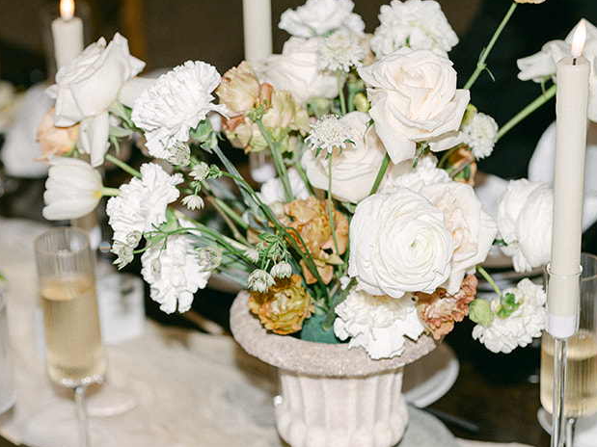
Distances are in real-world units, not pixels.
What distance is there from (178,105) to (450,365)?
0.63 metres

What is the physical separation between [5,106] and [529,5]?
835mm

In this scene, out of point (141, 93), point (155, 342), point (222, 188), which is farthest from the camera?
point (155, 342)

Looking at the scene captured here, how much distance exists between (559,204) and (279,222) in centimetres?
27

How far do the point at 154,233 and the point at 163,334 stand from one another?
1.73 feet

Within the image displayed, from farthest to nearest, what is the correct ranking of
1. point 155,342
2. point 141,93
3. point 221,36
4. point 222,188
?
point 221,36
point 155,342
point 222,188
point 141,93

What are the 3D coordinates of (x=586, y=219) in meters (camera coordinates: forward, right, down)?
(1.63, 0.32, 0.00)

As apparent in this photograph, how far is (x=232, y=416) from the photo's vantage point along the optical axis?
1.61m

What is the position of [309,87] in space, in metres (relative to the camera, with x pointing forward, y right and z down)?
(1.32, 0.01, -0.13)

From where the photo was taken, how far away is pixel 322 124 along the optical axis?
3.95 ft

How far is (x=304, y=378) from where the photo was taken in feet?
4.52

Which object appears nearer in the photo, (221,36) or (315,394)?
(315,394)

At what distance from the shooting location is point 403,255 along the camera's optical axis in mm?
1147

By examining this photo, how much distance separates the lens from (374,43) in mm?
1344

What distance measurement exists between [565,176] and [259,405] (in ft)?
1.91

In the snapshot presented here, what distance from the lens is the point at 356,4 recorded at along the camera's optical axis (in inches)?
204

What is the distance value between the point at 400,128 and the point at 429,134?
2cm

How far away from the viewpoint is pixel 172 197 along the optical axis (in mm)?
1230

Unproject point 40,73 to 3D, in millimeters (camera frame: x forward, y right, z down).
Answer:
(2444, -446, -259)

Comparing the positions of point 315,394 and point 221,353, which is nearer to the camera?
point 315,394

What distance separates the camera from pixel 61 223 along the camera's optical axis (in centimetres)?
192

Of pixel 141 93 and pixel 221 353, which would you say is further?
pixel 221 353

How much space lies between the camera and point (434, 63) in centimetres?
117
